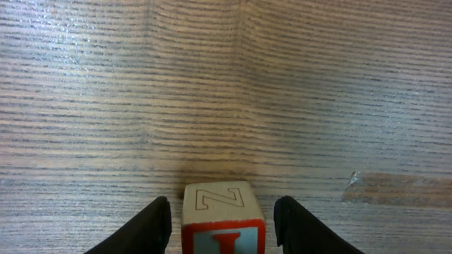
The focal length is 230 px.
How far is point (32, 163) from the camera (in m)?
0.10
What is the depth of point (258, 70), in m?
0.10
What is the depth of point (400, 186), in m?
0.12
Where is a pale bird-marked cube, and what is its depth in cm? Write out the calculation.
Pixel: (223, 221)
Edge pixels: (182, 217), (263, 217)
Span in pixels = 263 - 182 = 81 px
Real span ~ 3.0 cm
Depth = focal length * real span / span in pixels = 230 * 3.0 / 81 = 8.5 cm
